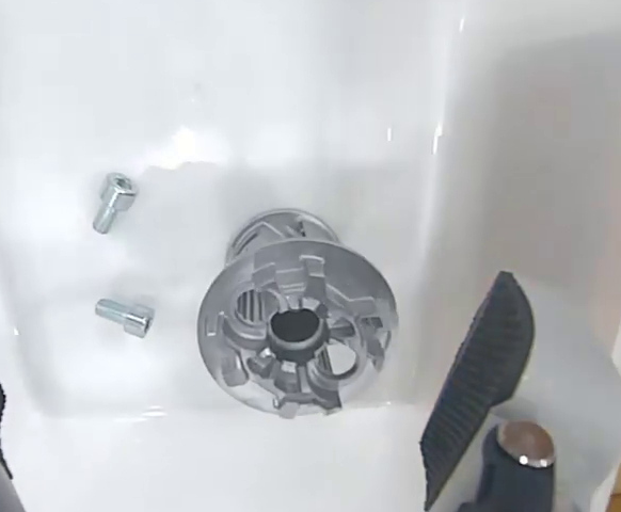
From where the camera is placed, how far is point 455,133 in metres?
0.192

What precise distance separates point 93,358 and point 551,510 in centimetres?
18.7

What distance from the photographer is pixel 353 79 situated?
0.182 meters

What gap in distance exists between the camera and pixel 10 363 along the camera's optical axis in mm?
207

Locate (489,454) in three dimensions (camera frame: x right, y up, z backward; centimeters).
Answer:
(2.7, -3.0, -8.1)

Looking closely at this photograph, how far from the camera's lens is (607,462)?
3.47 inches

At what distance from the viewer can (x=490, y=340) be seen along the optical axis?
100 mm

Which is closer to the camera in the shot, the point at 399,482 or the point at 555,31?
the point at 555,31

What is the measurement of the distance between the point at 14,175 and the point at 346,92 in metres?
0.126

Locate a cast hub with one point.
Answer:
(296,336)

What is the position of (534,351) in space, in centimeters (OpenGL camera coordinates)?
(3.7, -1.7, -9.1)

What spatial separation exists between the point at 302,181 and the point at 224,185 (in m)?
0.029

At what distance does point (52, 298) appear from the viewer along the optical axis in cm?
20.0

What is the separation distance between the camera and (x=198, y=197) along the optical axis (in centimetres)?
19.2

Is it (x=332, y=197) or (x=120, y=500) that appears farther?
(x=120, y=500)

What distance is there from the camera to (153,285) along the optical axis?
203 mm

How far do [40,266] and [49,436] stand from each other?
8.5 cm
